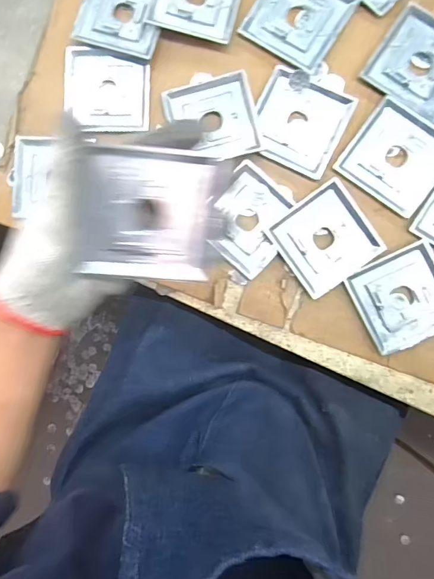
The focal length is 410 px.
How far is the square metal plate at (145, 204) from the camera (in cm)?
28.0
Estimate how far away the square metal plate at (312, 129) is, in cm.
42.7
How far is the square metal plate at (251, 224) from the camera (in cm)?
43.5
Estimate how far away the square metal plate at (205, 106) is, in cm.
43.3
